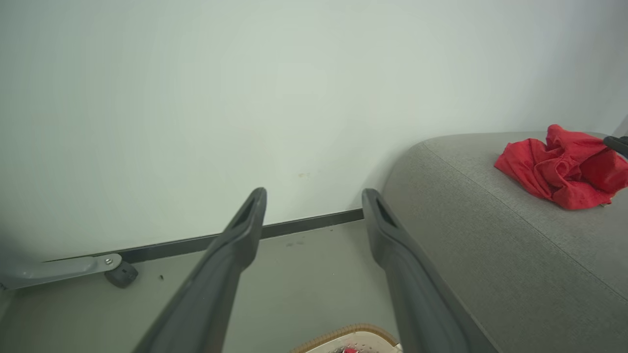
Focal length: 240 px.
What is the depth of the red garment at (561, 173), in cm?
40.4
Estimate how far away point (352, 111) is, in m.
0.550
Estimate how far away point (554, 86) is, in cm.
73.1
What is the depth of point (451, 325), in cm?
6.1
